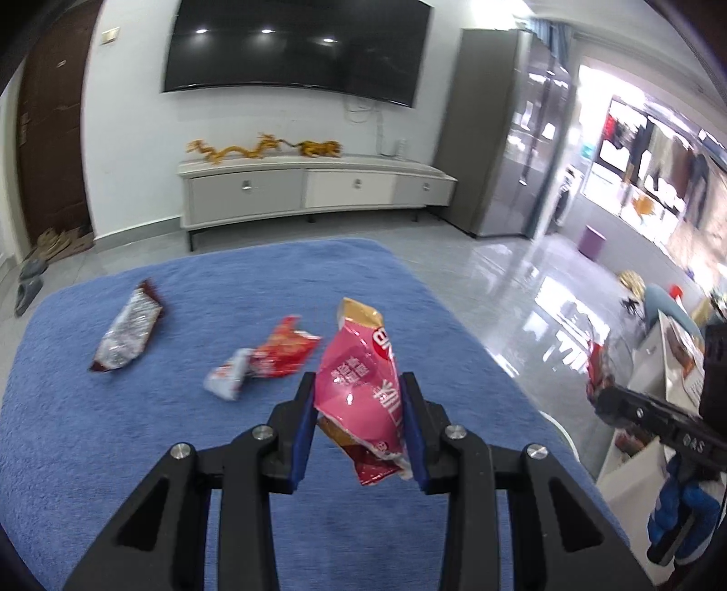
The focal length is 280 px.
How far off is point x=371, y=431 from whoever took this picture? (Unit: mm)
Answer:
95 mm.
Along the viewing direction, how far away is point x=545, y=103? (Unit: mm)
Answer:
1365 mm.
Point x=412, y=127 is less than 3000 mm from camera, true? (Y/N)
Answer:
Y.
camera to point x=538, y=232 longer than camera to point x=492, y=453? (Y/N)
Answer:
Y.
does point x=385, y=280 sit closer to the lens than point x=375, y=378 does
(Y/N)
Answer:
N.
